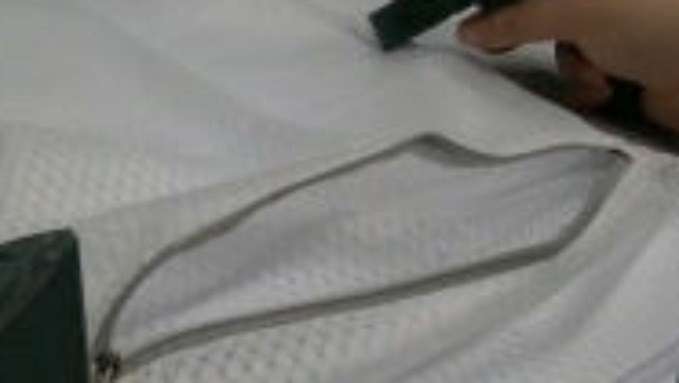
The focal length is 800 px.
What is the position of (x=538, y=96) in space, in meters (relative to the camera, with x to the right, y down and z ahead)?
(0.105, -0.050, 0.429)

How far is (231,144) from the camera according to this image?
346 mm

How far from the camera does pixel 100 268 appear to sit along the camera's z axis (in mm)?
259

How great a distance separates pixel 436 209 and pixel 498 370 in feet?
0.263

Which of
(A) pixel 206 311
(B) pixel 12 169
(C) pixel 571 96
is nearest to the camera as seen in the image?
(A) pixel 206 311

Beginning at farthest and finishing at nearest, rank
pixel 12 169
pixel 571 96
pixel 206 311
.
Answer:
pixel 571 96 > pixel 12 169 > pixel 206 311

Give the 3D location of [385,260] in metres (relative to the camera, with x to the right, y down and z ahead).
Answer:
(0.016, 0.025, 0.279)

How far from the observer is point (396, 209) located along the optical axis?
0.305 metres

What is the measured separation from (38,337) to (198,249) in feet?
0.600

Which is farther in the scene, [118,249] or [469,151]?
[469,151]

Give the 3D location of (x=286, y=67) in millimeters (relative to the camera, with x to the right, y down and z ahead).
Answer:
(-28, -64, 419)

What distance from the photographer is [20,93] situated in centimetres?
36.9

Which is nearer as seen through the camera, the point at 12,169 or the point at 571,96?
the point at 12,169

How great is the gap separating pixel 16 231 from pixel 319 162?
112mm

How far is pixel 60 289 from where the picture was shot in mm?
89

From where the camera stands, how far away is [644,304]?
0.283m

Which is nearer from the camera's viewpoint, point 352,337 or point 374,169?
point 352,337

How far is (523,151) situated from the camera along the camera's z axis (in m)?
0.353

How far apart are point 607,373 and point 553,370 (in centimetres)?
1.9

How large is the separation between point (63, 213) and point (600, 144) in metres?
0.234

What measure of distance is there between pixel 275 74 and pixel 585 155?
15.8 cm

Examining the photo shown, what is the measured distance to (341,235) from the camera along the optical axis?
0.935ft

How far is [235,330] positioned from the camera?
0.240 m
